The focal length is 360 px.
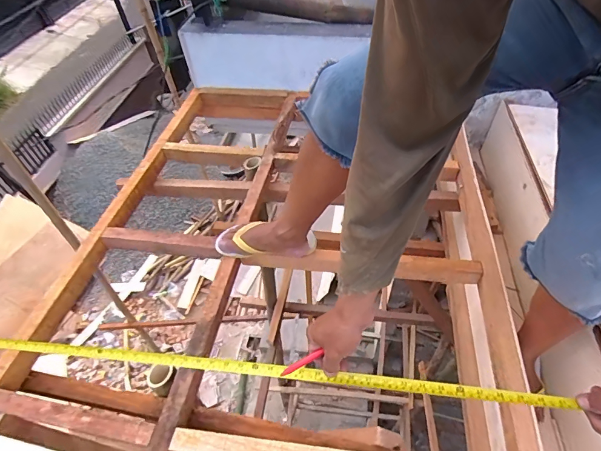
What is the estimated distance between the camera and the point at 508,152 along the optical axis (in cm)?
108.7

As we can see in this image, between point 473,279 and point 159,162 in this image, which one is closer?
point 473,279

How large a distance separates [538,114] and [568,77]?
0.847m

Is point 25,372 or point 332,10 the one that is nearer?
point 25,372

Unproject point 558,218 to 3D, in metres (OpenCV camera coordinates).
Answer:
(0.434, -0.012, 0.578)

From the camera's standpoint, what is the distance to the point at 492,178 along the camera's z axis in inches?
47.14

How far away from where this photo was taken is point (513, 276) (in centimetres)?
112.0

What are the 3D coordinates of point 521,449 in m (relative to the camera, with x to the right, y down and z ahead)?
(0.376, 0.379, 0.587)

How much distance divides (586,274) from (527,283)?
0.581 metres

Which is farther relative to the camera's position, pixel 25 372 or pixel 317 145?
pixel 25 372

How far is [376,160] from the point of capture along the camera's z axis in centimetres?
34.3

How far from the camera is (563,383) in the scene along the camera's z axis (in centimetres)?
83.0

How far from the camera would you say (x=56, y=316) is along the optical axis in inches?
36.73

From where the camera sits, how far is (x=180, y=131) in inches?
54.99

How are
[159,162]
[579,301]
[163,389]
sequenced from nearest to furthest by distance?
[579,301]
[163,389]
[159,162]

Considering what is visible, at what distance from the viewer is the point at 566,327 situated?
75.9 cm

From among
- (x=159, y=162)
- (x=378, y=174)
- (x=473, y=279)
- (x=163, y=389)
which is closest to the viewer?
(x=378, y=174)

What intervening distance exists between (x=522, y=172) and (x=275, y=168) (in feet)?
2.521

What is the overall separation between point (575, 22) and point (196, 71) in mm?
1307

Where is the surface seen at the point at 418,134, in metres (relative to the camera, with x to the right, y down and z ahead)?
(0.104, -0.080, 0.310)

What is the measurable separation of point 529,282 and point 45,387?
1314mm

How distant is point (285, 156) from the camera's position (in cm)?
119.8

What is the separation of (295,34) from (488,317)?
1.137 metres
